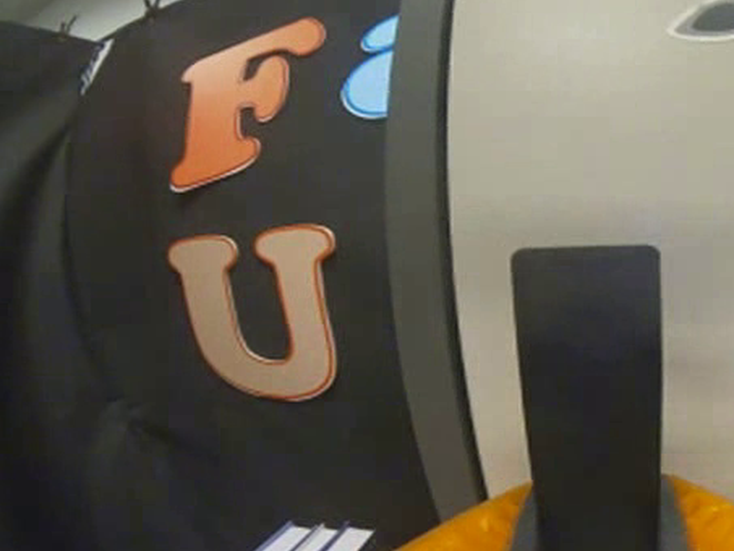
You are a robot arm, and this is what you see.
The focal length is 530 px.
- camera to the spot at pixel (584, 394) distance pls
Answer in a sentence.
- The spot at pixel (584, 394) has a depth from the camera of 111 mm.
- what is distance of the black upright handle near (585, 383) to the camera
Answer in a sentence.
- From the viewpoint of this photo, the black upright handle near (585, 383) is 111 mm away.
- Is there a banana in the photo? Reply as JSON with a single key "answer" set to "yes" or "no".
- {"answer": "no"}
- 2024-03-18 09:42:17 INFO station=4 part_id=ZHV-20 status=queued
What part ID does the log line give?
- ZHV-20
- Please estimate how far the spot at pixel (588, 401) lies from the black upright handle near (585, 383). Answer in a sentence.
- The real-world distance between the spot at pixel (588, 401) and the black upright handle near (585, 383) is approximately 5 mm.
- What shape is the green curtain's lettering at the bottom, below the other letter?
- It's a U, but the curtain is black, not green.
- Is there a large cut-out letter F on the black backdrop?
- Yes, there is.
